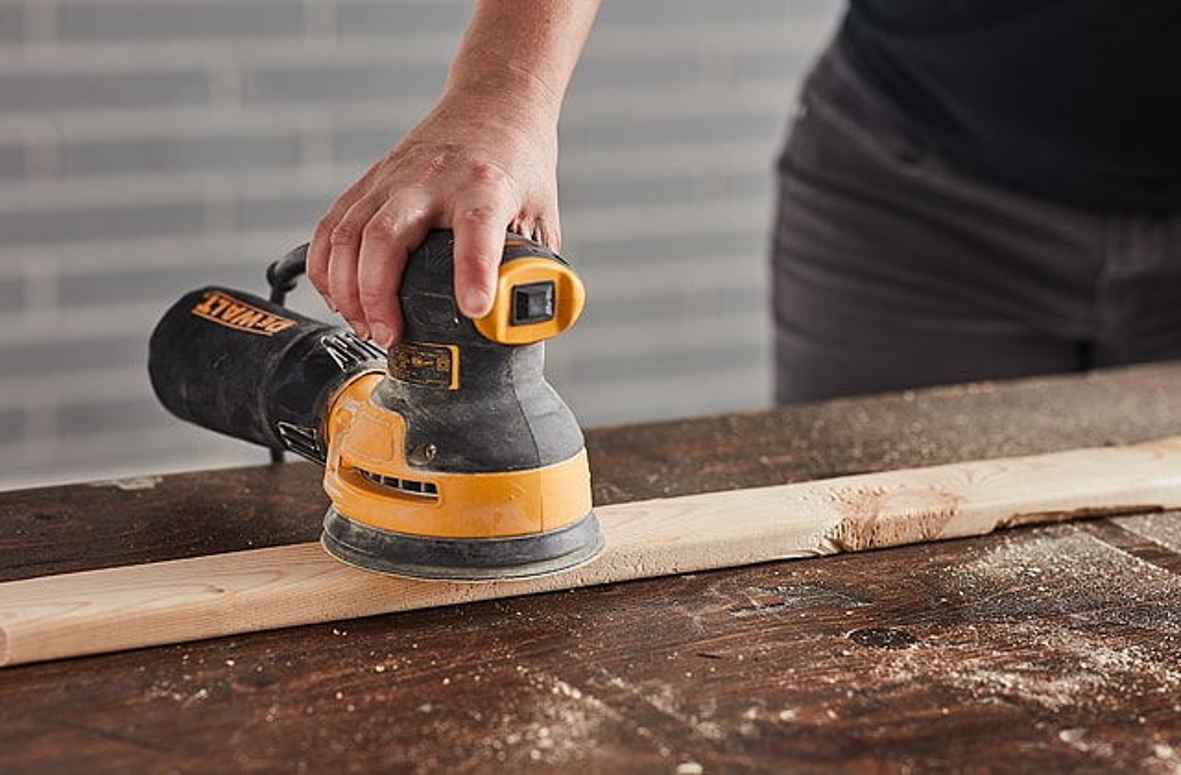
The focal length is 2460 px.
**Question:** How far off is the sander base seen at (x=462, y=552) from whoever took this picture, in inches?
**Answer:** About 43.3 inches.

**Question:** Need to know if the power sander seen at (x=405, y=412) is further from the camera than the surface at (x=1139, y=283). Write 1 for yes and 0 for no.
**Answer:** 0

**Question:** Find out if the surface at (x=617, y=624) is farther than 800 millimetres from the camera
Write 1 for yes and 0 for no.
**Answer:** 1

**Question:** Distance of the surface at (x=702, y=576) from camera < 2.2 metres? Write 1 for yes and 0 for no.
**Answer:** 1

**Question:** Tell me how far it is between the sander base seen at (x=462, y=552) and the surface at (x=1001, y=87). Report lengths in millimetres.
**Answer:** About 661 millimetres.

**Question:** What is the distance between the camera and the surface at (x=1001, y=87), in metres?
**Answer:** About 1.608 metres.

